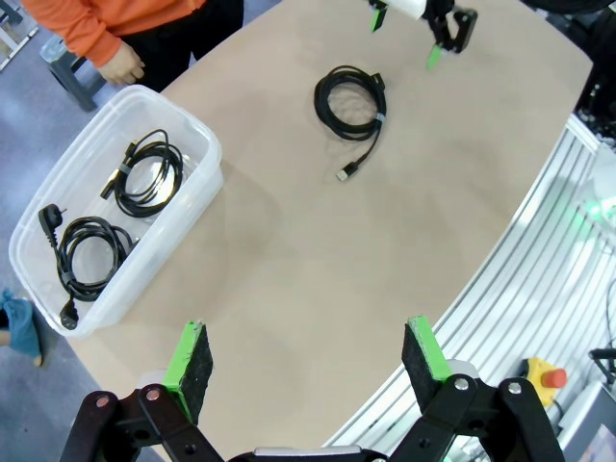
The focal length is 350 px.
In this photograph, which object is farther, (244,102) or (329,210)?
(244,102)

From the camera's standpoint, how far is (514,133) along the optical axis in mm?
522

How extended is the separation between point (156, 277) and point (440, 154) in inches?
18.77

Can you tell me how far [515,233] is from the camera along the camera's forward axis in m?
0.626

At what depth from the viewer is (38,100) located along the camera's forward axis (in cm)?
168.4

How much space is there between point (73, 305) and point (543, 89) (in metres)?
0.882

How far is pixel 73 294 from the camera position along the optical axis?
1.419ft

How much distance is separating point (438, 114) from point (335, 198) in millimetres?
236

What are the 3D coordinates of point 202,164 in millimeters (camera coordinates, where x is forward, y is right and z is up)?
(404, -126, 88)

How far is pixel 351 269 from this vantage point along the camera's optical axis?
1.575 feet

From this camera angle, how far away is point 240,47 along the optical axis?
580mm

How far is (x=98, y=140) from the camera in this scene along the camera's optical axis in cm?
44.9

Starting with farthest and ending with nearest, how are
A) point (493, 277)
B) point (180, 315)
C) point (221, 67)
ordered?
point (493, 277) > point (221, 67) > point (180, 315)

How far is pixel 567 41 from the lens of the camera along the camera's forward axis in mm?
580

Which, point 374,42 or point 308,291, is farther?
point 374,42

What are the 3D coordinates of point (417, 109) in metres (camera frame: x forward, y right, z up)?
(0.535, 0.184, 0.213)

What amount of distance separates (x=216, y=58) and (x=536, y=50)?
0.679m

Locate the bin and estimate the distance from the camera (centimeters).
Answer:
(192, 192), 40.3 centimeters
